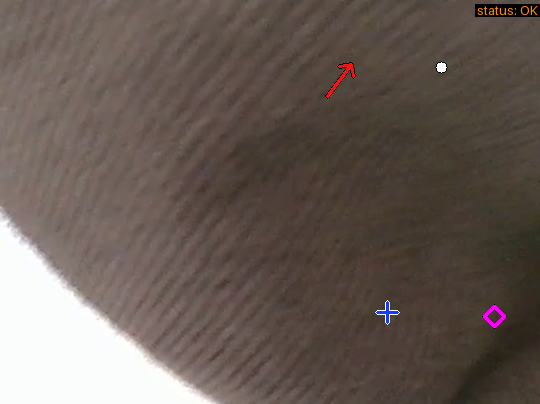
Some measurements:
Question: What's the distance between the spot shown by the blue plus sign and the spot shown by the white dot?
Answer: 2.6 cm.

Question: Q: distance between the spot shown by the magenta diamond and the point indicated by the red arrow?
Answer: 3.7 cm.

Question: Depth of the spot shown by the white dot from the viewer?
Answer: 5.7 cm.

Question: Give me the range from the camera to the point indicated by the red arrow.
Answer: 5.5 cm.

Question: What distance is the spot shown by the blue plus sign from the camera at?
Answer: 6.7 cm.

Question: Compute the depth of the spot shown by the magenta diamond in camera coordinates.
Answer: 7.4 cm.

